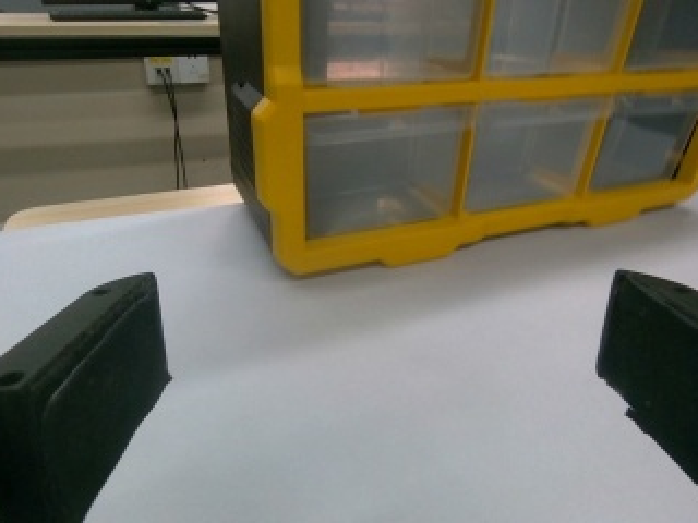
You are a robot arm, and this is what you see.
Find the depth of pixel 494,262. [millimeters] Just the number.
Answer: 341
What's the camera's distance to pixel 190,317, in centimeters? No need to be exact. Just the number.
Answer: 27
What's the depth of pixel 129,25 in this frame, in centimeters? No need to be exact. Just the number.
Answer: 122
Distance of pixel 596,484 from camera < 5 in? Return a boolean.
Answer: False
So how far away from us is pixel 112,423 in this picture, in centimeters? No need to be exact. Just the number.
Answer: 7
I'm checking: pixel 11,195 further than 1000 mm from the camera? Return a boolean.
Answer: True
